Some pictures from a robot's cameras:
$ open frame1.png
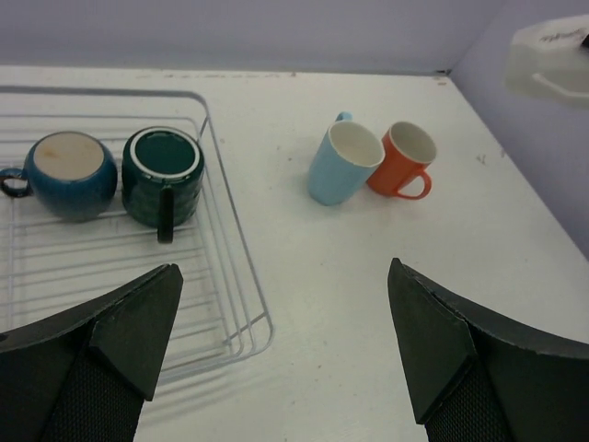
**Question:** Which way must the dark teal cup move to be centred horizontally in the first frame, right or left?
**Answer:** right

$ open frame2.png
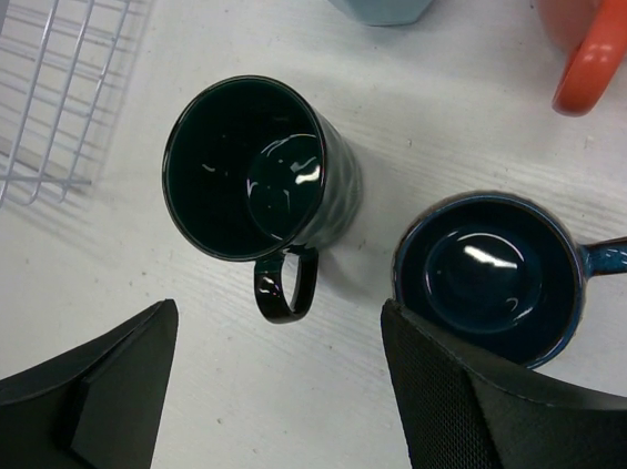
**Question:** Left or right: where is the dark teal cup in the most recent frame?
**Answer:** right

